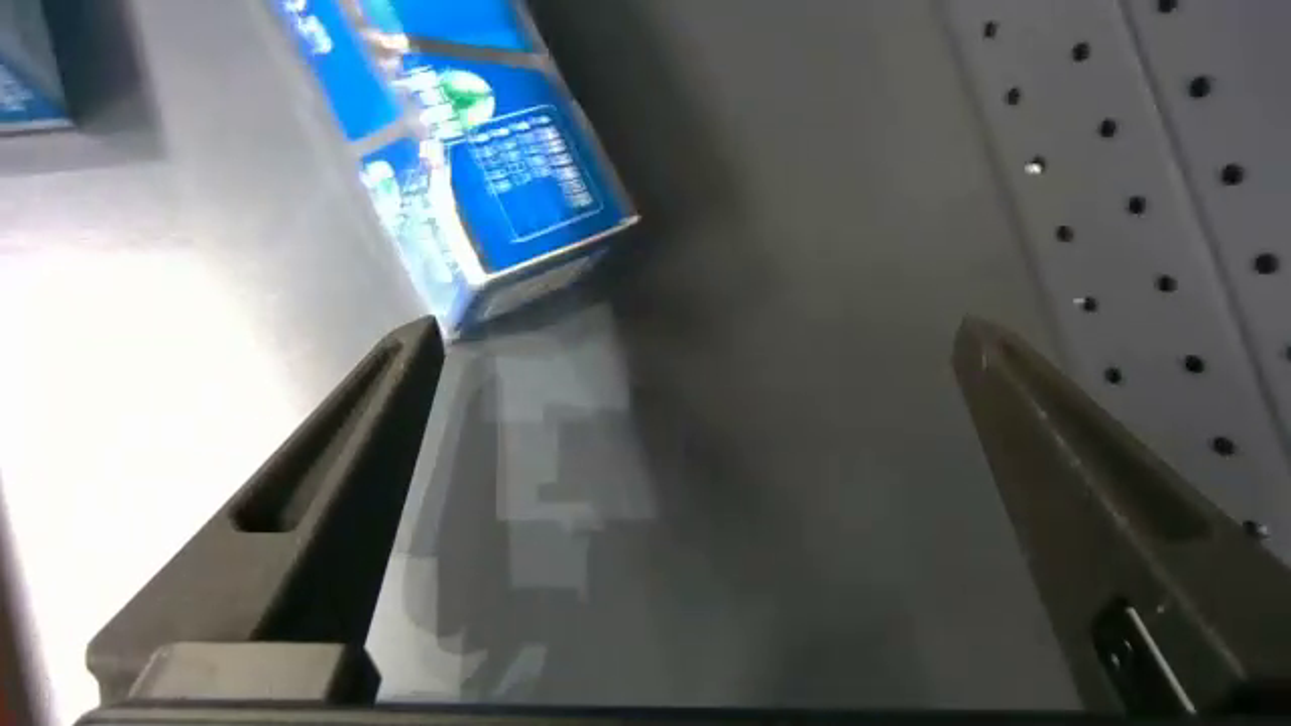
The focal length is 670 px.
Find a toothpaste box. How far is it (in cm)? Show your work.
Position in the image: (487, 172)
Edges: (359, 175), (555, 70)
Span in the image = √((555 − 359)² + (175 − 70)²) = 222 px
Real span ≈ 5.0 cm
Depth = focal length × real span ÷ span in the image = 670 × 5.0 ÷ 222 = 15.1 cm
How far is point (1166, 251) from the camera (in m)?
0.206
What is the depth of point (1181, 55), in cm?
19.4
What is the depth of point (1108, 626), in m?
0.080
